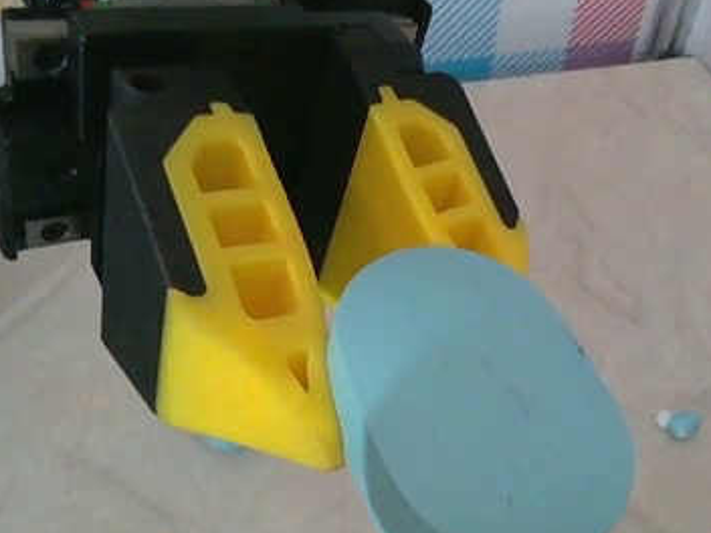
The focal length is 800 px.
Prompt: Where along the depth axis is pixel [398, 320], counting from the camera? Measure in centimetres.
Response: about 13 cm

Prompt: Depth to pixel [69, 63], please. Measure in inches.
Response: about 6 in

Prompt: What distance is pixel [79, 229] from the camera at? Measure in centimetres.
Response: about 19 cm

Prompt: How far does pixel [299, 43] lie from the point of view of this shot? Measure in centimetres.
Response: about 17 cm

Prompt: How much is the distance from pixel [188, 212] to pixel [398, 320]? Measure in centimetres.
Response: about 4 cm

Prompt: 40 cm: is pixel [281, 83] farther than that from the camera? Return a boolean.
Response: false

